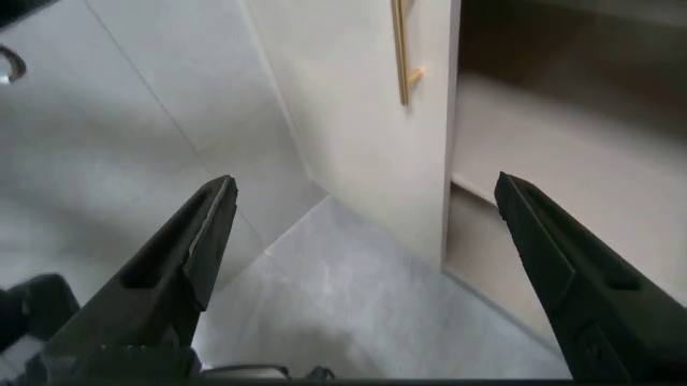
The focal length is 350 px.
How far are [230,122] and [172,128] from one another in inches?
4.66

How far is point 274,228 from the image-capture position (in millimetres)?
1009

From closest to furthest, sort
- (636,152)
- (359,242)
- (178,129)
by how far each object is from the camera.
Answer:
(636,152) < (178,129) < (359,242)

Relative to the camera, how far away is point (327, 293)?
0.897 m

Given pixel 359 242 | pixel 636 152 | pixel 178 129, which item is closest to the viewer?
pixel 636 152

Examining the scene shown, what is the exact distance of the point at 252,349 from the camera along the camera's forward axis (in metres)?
0.890

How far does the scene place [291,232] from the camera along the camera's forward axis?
101.9cm

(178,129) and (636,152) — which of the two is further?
(178,129)

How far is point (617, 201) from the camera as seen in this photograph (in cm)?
44.5

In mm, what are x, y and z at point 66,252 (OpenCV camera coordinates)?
(-512, 112, 644)

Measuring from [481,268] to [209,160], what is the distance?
0.619 meters

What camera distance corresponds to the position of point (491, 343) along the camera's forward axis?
726 mm

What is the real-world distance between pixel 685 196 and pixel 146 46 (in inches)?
31.18

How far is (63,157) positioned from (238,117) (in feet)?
1.027

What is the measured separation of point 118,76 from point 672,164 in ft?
2.678

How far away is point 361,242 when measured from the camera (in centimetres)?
93.2

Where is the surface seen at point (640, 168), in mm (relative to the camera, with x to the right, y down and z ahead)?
(400, -31, 467)

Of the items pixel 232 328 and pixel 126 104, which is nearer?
pixel 126 104

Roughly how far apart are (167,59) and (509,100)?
22.87 inches

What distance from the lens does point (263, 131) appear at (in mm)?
810

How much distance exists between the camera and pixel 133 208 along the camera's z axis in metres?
0.693

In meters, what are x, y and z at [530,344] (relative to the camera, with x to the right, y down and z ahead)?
(0.381, 0.309, 0.703)

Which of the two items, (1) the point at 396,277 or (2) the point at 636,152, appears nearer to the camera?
(2) the point at 636,152
